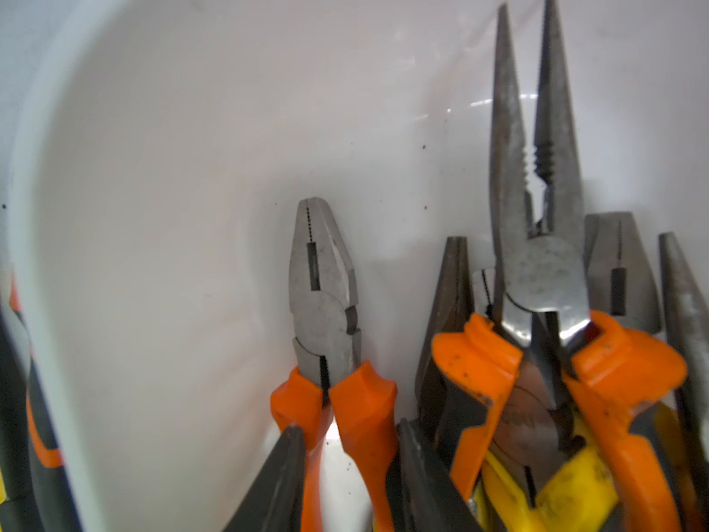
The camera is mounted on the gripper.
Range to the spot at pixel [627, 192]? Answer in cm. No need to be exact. Approximately 9 cm.
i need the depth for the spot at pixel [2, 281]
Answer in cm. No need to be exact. It's about 12 cm away.
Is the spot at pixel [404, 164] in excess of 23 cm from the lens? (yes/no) No.
